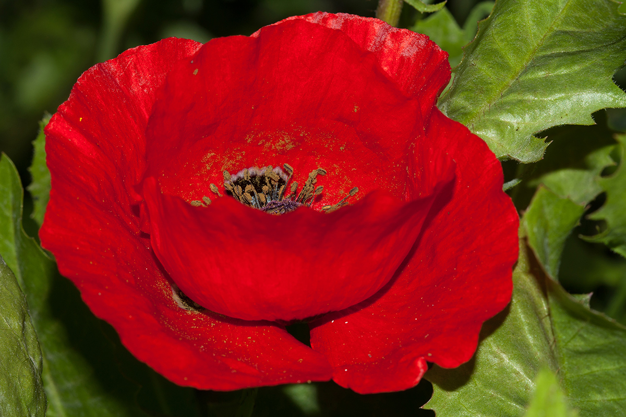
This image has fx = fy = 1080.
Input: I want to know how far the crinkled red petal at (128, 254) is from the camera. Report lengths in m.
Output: roughly 0.216 m
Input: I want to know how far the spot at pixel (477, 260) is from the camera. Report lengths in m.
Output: roughly 0.211 m
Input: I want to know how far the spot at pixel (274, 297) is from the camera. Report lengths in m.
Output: roughly 0.205 m
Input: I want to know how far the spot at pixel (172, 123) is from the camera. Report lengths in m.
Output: roughly 0.226 m
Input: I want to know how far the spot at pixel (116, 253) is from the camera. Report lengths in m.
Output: roughly 0.213 m
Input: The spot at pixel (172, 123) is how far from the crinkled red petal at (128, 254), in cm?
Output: roughly 3.0 cm
